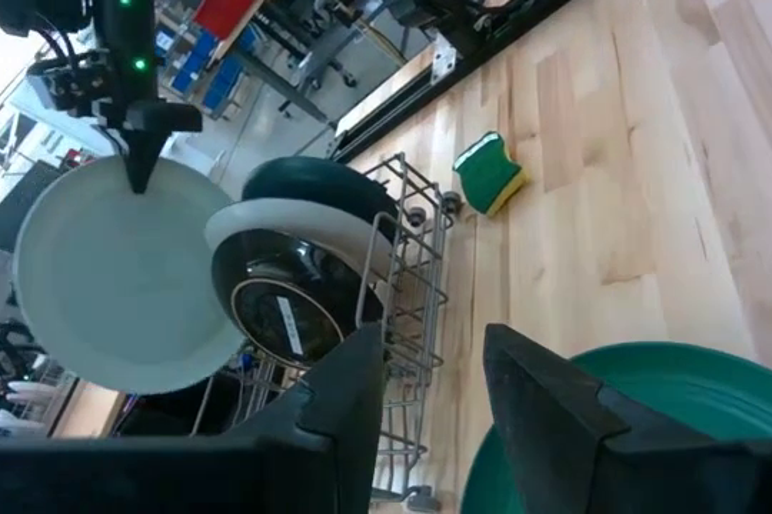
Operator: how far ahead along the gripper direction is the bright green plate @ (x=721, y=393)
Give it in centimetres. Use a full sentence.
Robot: The along-axis distance from the fingertips to the bright green plate @ (x=721, y=393) works out to 13.6 cm.
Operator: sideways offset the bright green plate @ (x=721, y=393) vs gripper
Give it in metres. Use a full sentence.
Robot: Lining my fingers up with the bright green plate @ (x=721, y=393) takes a sideways move of 0.186 m to the right.
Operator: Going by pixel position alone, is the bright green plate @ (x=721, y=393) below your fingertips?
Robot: Yes.
